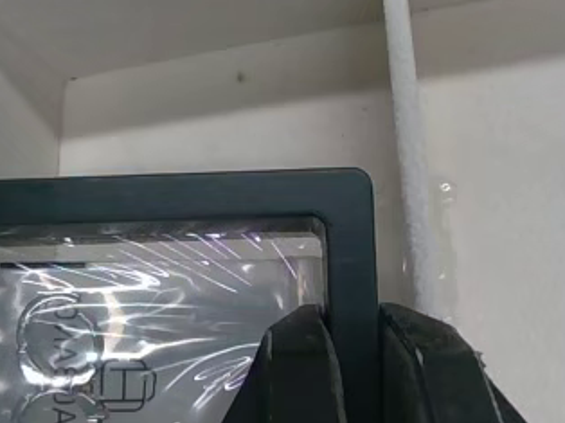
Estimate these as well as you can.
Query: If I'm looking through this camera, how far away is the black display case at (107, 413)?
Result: 9.8cm
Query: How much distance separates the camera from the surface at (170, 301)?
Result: 10.2cm
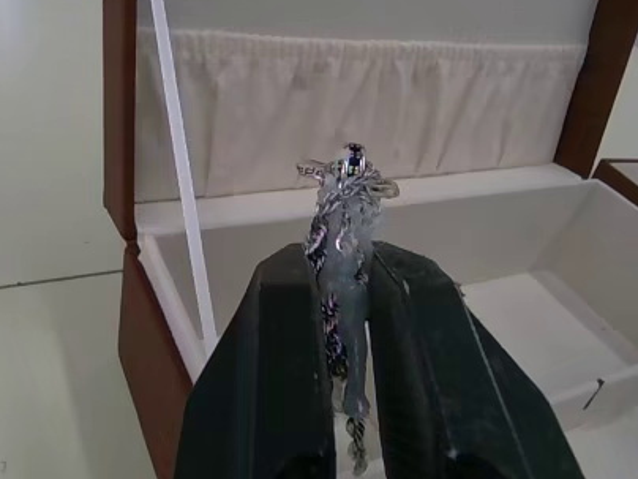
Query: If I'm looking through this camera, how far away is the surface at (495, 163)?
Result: 31.4cm
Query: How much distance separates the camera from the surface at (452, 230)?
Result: 28.3cm
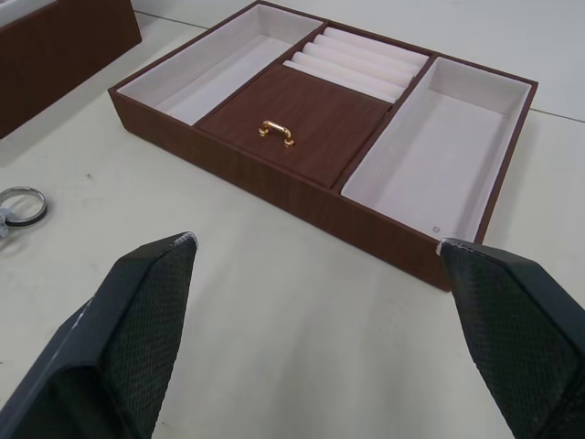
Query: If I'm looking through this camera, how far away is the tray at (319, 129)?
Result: 19.9cm
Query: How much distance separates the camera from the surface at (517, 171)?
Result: 22.6cm
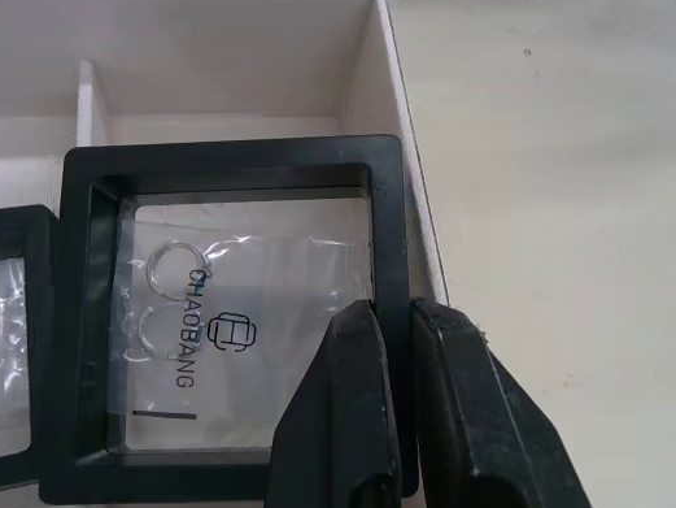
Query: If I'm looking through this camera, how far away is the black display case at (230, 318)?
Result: 10.5cm
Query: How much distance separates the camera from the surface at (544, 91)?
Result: 22.4cm
